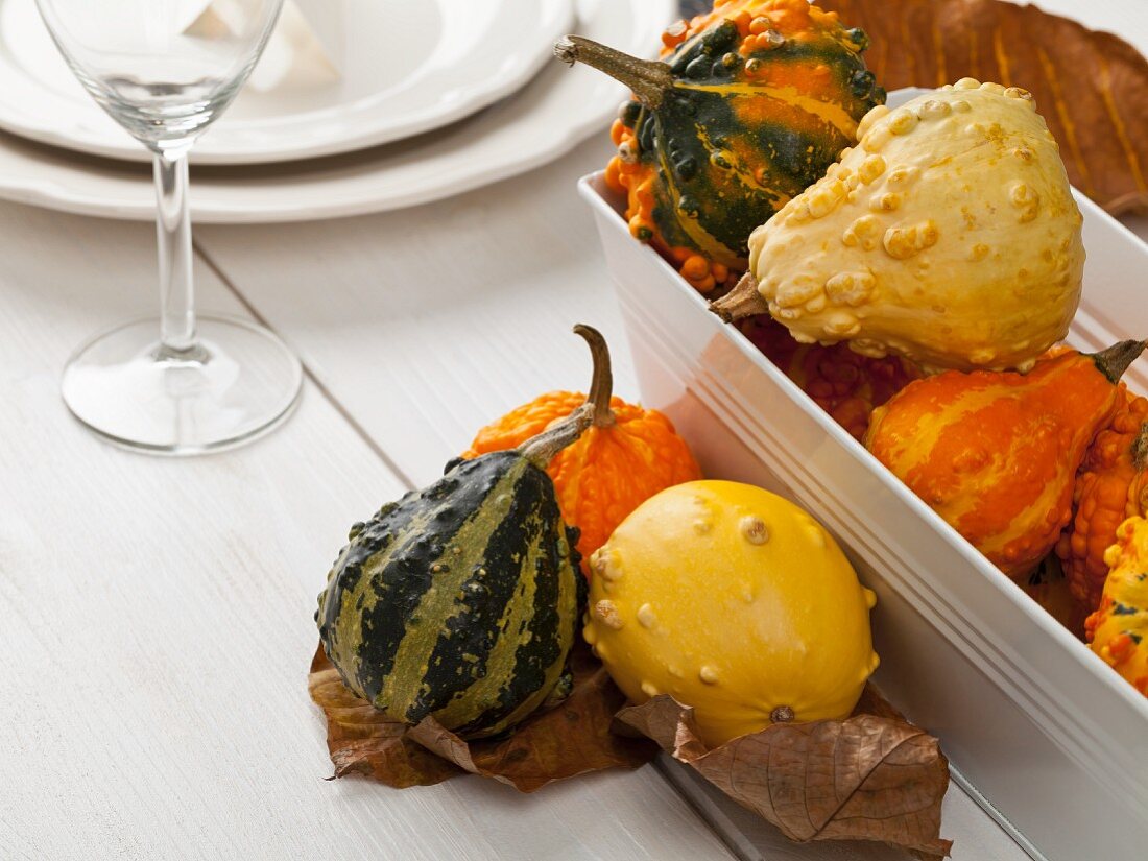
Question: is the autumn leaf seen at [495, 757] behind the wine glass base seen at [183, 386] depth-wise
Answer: no

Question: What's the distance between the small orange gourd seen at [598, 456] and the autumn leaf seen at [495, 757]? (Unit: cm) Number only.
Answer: 9.2

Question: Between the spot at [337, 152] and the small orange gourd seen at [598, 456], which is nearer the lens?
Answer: small orange gourd seen at [598, 456]

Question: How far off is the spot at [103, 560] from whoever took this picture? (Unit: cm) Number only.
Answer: 64.5

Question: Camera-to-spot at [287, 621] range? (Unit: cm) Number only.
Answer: 63.2

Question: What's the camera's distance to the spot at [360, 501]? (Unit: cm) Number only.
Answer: 67.5

